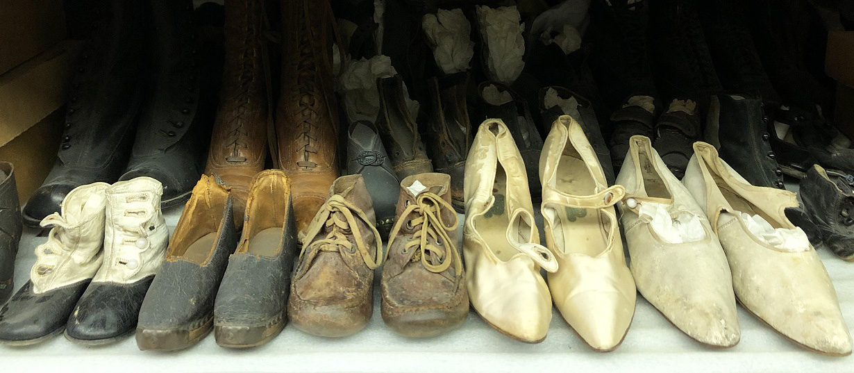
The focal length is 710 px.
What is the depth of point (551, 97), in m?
0.85
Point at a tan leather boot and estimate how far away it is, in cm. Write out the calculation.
Position in the image: (424, 262)
Edges: (423, 337), (426, 173)
Apparent size = √((426 − 423)² + (337 − 173)²) = 164 px
Actual size ≈ 13.1 cm
Distance from the camera = focal length × actual size ÷ apparent size = 710 × 13.1 ÷ 164 = 56.7 cm
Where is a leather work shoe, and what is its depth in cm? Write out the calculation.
Position in the image: (258, 267)
Edges: (241, 346), (280, 170)
Apparent size = √((280 − 241)² + (346 − 170)²) = 180 px
Actual size ≈ 14.2 cm
Distance from the camera = focal length × actual size ÷ apparent size = 710 × 14.2 ÷ 180 = 56.0 cm
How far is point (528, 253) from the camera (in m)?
0.55
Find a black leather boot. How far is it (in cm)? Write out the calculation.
Position in the image: (743, 138)
Edges: (718, 95), (771, 187)
Apparent size = √((771 − 718)² + (187 − 95)²) = 106 px
Actual size ≈ 11.2 cm
Distance from the camera = focal length × actual size ÷ apparent size = 710 × 11.2 ÷ 106 = 75.0 cm
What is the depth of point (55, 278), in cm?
56.9
